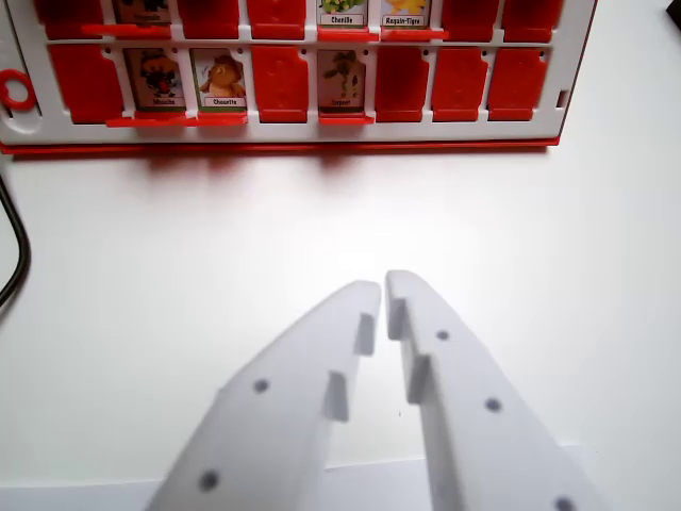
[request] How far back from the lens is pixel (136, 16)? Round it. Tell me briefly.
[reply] Pixel (136, 16) sits about 0.17 m away.
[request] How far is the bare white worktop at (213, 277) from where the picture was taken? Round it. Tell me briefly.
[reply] Looks like 0.19 m.
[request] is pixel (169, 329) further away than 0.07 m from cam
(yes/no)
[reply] yes
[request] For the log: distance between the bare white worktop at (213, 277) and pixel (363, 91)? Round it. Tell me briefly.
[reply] I get 0.13 m.
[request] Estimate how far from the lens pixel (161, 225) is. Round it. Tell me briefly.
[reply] About 0.20 m from the camera.
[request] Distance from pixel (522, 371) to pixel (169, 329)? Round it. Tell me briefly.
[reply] 0.18 m or so.
